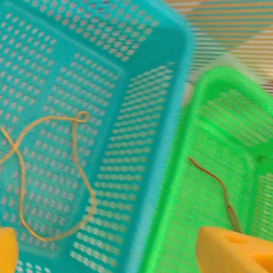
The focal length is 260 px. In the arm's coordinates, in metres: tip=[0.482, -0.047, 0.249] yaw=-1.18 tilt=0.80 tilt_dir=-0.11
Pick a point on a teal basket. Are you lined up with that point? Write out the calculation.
Teal basket: pixel (173, 117)
Spot straight below the gripper: (18, 216)
Error right in the image ≈ 0.137 m
Error up in the image ≈ 0.102 m
Image right, in the arm's axes = (cos(yaw), sin(yaw)) = (cos(-1.18), sin(-1.18)) = (0.381, -0.925)
Image up, in the arm's axes = (-sin(yaw), cos(yaw)) = (0.925, 0.381)
Move = error right · image right + error up · image up = 0.137 · (0.381, -0.925) + 0.102 · (0.925, 0.381) = (0.147, -0.088) m
New position = tip + move = (0.482, -0.047) + (0.147, -0.088) = (0.629, -0.135) m
Distance to move = √(0.147² + (-0.088)²) = 0.171 m
Lined up (within 0.02 m)? 0.171 ≥ 0.02, so no
